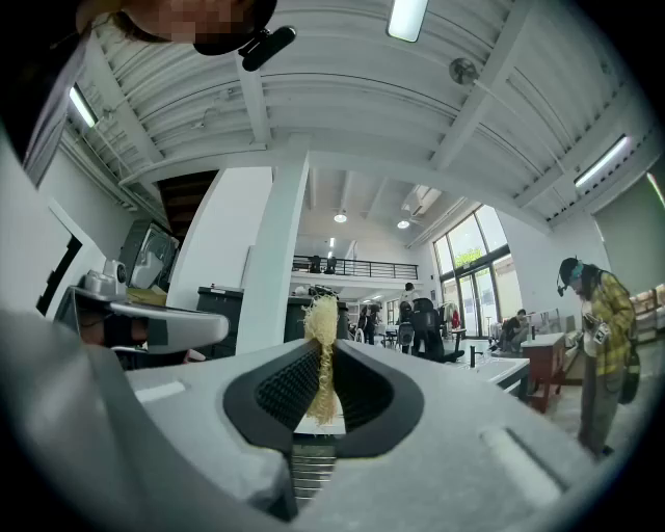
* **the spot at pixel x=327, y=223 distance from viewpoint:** 6.4m
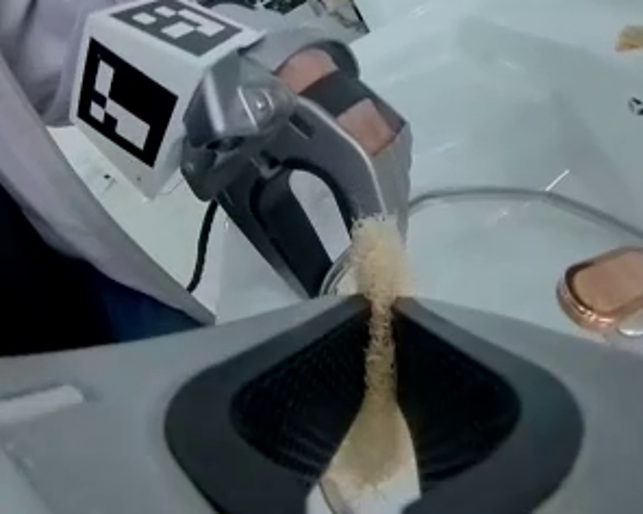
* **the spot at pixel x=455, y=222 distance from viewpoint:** 0.3m
